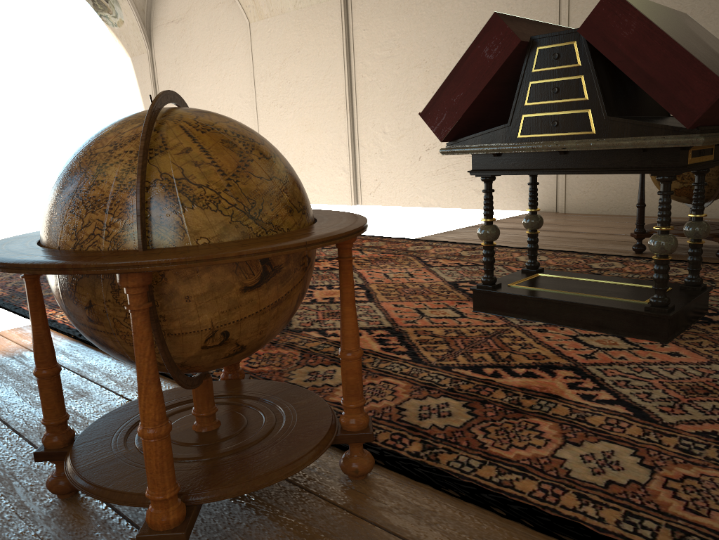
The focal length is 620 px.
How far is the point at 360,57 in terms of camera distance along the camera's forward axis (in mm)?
12587

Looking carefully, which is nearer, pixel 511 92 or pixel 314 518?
pixel 314 518

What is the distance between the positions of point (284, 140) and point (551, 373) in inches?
482

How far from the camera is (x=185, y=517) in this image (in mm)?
1805

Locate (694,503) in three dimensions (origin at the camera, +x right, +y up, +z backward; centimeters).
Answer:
(111, -73, -205)

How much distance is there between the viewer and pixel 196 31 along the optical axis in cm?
1623

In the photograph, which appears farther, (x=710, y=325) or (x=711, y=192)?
(x=711, y=192)

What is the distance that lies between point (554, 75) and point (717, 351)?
5.92 ft

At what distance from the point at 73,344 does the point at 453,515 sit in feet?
10.5

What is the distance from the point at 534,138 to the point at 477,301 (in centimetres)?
123

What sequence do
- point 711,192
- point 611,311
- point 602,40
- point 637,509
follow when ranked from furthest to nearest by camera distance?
point 711,192 > point 611,311 > point 602,40 > point 637,509

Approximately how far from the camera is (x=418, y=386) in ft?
10.4

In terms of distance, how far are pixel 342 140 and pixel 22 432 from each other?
36.3ft

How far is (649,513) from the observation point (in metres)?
2.01

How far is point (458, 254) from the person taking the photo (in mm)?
6740

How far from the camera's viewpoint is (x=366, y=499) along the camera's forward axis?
2219 mm

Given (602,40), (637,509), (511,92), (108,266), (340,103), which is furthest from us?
(340,103)

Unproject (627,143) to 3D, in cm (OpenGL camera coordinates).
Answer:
(146, 76, -339)

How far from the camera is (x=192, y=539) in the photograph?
2.04 m

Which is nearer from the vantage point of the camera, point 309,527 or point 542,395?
point 309,527

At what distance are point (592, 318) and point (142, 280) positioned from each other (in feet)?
9.96

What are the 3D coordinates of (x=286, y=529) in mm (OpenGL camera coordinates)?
(-244, -819, -2071)

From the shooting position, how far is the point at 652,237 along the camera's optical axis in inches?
141
